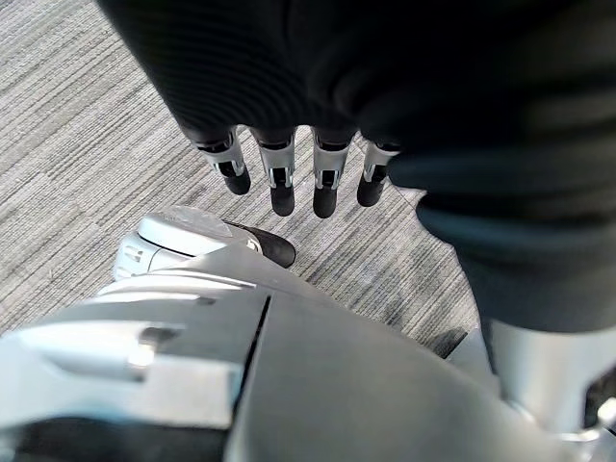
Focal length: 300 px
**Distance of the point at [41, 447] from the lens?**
Estimated at 6.4 cm.

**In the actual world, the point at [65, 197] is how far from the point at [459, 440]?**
Estimated: 62.4 cm.

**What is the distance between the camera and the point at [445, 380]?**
The camera is 8.5 cm from the point at [445, 380].

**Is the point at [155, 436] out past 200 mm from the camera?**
No

